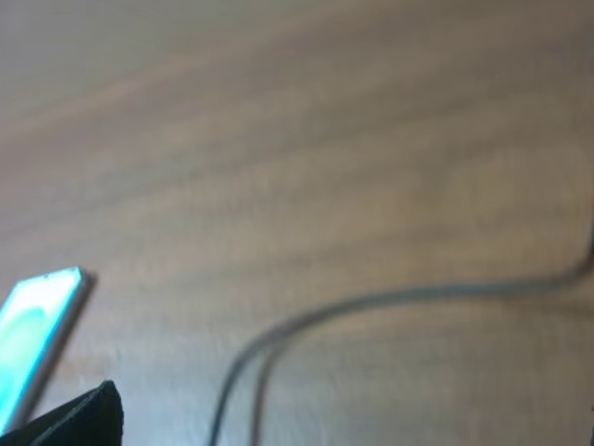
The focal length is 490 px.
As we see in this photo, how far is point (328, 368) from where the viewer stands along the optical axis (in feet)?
0.72

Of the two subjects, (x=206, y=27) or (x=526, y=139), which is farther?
(x=206, y=27)

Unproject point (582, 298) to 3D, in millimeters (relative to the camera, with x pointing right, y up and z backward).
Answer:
(115, -30, -184)

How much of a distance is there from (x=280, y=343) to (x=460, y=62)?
0.731ft

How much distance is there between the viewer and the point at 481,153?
0.26 metres

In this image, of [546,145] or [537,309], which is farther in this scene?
[546,145]

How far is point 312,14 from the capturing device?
48.8cm

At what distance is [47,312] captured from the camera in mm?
335

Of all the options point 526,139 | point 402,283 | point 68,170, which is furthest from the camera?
point 68,170

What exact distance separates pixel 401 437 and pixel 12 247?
0.38 m

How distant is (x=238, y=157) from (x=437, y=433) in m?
0.25

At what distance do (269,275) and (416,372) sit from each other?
10.6cm

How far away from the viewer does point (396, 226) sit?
255 millimetres

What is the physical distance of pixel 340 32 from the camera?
1.427ft

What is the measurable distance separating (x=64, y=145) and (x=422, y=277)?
44.5 cm

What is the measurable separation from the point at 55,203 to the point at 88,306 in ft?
0.53

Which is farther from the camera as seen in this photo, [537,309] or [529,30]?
[529,30]

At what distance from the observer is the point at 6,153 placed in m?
0.61

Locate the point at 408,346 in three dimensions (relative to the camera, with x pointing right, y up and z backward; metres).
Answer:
(0.049, -0.054, -0.207)

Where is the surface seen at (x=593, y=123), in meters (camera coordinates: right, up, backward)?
(0.155, 0.052, -0.239)

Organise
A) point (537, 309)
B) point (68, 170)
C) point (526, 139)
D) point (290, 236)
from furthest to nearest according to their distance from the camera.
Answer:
1. point (68, 170)
2. point (290, 236)
3. point (526, 139)
4. point (537, 309)

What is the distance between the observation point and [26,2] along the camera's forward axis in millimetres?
553

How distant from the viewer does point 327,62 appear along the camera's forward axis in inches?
16.07
